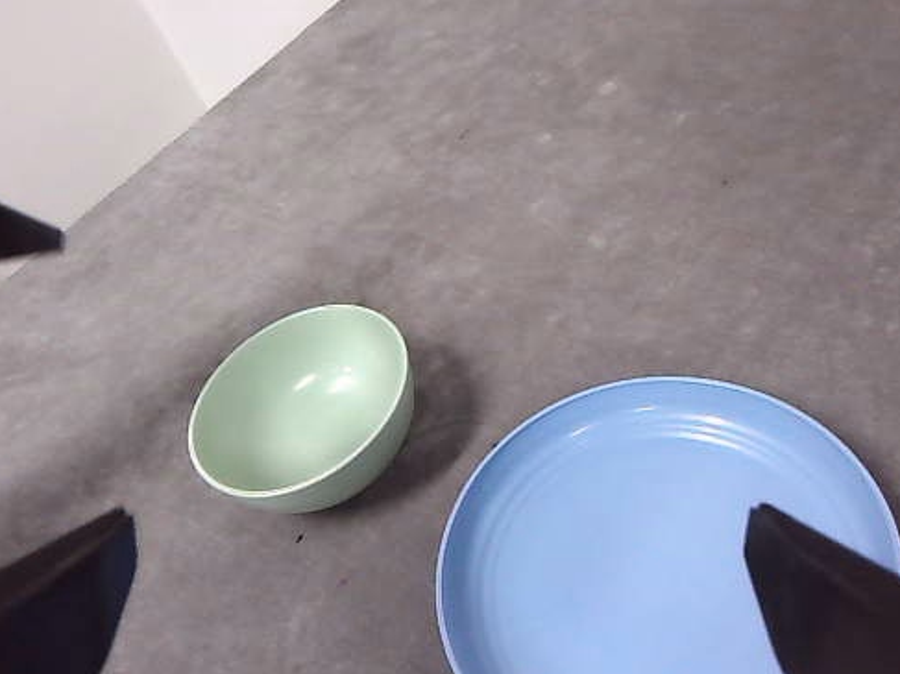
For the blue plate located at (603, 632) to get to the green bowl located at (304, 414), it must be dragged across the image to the left.
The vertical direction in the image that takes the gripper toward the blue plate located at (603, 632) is down.
